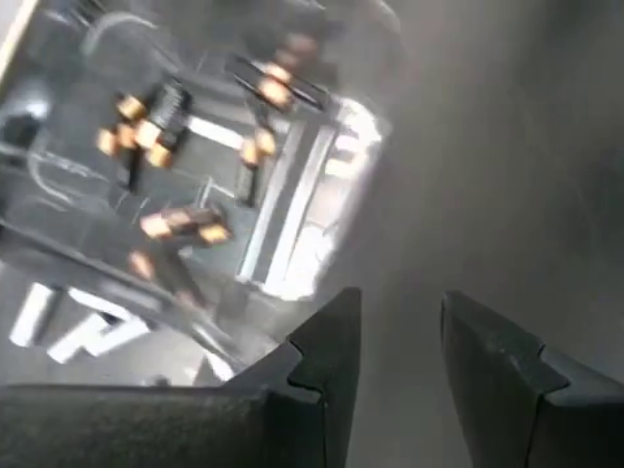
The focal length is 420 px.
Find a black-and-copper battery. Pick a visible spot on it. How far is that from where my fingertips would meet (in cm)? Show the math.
Where the fingertips would meet: at (401, 312), depth ≈ 11.0 cm
Black-and-copper battery: at (172, 98), depth ≈ 29.8 cm
Forward = object depth - fingertip depth = 29.8 - 11.0 = 18.8 cm
Right of the fingertips ≈ -14.6 cm
Down from the fingertips ≈ -11.9 cm
Straight-line distance = √(forward² + right² + down²) = √(18.8² + (-14.6)² + (-11.9)²) = 26.6 cm
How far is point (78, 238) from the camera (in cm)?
29.3
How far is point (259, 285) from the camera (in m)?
0.28
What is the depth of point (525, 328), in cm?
28.0
